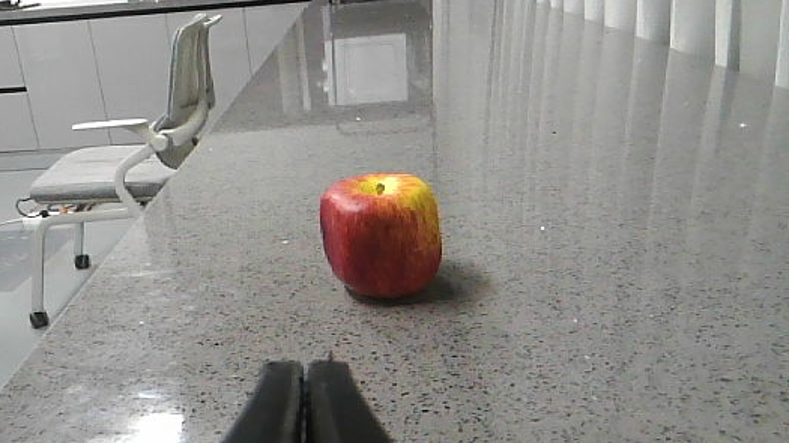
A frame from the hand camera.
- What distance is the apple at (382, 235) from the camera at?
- 41.0 centimetres
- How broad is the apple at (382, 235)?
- 6.8 centimetres
